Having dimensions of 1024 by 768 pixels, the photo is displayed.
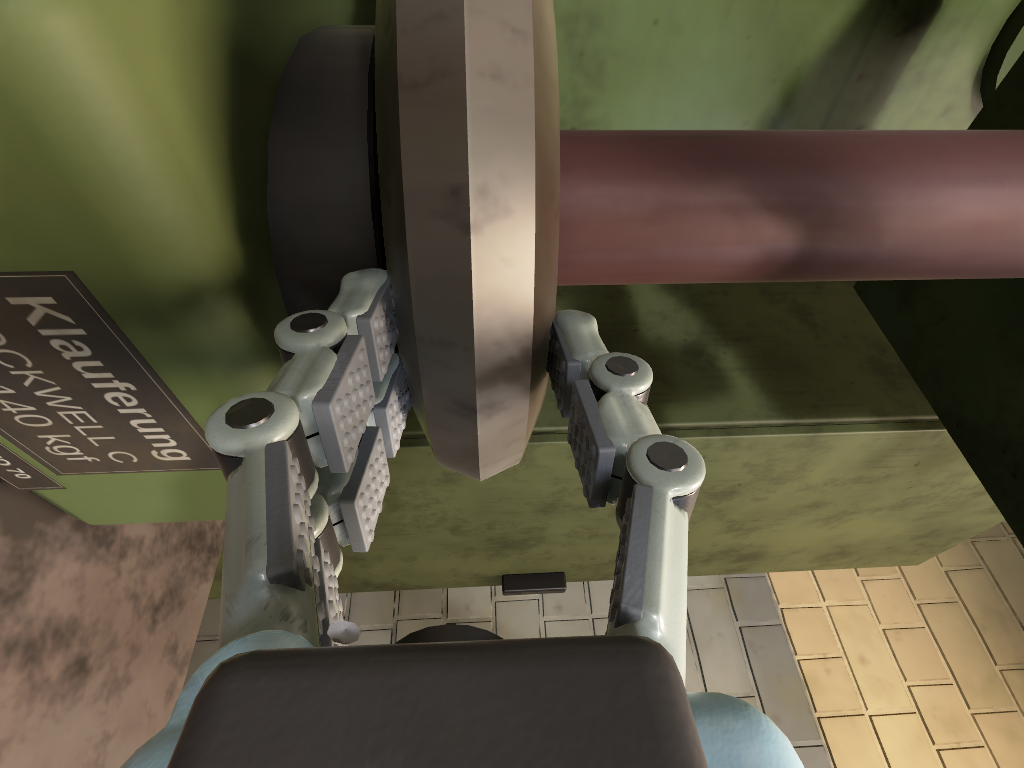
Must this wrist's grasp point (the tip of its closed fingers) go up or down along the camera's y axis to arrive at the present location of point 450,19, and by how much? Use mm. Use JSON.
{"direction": "up", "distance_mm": 64}

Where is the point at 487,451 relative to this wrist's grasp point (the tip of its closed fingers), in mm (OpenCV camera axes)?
(3, 28, 7)

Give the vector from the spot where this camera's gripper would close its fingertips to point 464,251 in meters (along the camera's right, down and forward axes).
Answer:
(0.000, -0.020, -0.035)

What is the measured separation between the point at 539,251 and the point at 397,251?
3.3 centimetres

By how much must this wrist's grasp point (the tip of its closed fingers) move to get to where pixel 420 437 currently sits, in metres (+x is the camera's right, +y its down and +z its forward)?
(-0.097, 0.071, 0.472)

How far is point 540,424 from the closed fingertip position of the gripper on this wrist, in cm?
48.3

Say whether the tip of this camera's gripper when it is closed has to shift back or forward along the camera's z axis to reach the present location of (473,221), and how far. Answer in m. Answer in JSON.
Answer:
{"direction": "back", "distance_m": 0.037}

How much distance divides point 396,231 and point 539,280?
3.5 cm

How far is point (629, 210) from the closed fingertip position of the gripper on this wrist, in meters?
0.081

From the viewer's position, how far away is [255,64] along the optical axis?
0.438 ft

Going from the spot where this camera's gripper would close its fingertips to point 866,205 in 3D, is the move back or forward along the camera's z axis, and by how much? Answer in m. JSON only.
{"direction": "forward", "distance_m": 0.041}

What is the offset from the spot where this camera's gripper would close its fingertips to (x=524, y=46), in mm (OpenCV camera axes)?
(13, -61, -37)

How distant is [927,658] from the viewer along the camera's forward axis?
1335 mm

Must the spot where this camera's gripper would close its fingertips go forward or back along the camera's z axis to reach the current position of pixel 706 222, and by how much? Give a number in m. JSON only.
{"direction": "forward", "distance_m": 0.039}

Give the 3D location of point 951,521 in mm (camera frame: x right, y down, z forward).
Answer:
(746, 233, 891)

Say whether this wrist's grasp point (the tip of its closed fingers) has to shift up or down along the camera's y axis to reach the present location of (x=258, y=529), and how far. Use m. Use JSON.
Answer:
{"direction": "down", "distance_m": 0.028}

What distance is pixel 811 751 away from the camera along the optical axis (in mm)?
1209

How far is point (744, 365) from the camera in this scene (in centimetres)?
68.7

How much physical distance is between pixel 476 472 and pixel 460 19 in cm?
11.8

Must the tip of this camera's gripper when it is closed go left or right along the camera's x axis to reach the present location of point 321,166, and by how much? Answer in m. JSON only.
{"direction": "left", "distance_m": 0.042}
